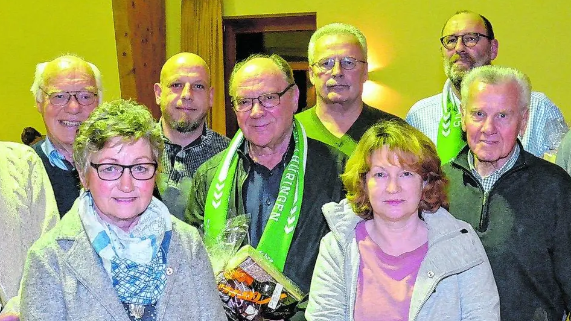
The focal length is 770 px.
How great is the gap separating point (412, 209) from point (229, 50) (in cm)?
771

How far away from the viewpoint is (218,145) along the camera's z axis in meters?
3.82

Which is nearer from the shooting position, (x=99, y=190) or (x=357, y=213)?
(x=99, y=190)

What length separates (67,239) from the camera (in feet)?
6.99

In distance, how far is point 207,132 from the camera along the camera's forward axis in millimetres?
3872

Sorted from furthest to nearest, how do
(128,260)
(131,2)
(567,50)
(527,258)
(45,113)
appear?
(131,2)
(567,50)
(45,113)
(527,258)
(128,260)

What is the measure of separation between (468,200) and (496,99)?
0.35 m

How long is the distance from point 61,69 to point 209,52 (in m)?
6.24

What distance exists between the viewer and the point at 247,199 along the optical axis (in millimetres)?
2943

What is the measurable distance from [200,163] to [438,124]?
1135mm

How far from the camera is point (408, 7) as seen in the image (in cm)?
850

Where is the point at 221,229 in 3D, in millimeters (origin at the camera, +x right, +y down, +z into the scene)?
(-233, 254, 2818)

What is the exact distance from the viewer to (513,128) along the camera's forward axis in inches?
103

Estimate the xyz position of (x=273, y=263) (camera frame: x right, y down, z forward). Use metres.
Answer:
(-0.04, 0.37, 2.74)

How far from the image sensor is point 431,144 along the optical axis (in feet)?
8.29

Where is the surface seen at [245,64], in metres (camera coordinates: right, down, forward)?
(-0.16, -0.38, 3.07)

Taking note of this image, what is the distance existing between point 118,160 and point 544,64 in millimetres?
6469

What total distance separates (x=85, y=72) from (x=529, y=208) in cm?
202

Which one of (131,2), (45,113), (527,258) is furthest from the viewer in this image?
(131,2)

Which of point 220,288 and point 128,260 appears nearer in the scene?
point 128,260

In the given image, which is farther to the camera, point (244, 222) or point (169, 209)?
point (169, 209)

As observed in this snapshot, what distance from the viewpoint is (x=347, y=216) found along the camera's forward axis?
102 inches

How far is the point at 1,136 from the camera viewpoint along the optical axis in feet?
37.2
